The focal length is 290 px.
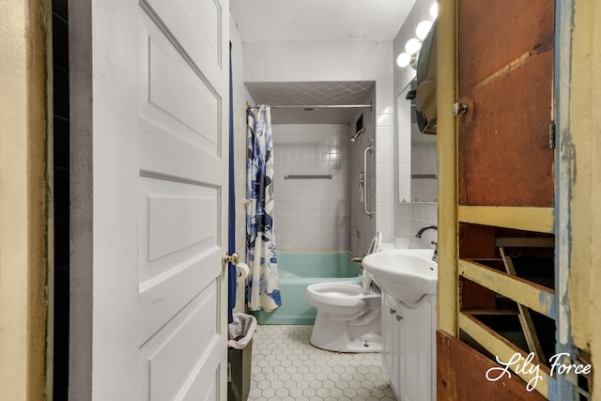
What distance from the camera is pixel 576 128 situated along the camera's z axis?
1.25 ft

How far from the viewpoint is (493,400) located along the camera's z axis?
20.3 inches

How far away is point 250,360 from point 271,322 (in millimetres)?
923

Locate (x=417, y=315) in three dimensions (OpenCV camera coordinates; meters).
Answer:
(0.48, 0.47, 1.17)

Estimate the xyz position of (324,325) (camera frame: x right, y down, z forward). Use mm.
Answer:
(171, 892, 2051)

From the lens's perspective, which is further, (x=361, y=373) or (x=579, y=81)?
(x=361, y=373)

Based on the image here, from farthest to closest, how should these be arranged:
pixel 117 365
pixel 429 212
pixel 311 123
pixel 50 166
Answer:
pixel 311 123 > pixel 429 212 > pixel 117 365 > pixel 50 166

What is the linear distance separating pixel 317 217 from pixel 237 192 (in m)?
1.73

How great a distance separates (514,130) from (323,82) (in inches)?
85.4

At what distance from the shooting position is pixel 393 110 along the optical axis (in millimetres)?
2369

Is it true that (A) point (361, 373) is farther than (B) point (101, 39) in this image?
Yes

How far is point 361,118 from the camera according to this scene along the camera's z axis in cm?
309

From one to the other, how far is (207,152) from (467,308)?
0.77 meters

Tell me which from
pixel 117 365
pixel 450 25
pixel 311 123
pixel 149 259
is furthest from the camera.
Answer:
pixel 311 123

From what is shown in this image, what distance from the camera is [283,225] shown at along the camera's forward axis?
369 cm

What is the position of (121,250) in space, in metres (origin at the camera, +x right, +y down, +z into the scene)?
(-0.28, 0.08, 0.44)

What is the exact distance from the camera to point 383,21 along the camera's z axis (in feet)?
6.99

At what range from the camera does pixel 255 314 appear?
2436 millimetres

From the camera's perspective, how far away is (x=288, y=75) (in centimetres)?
245

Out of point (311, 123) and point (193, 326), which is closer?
point (193, 326)

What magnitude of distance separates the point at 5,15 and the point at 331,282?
89.2 inches

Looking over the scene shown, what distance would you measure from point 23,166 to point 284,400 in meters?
1.66

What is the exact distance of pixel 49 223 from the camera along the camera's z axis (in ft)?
1.13
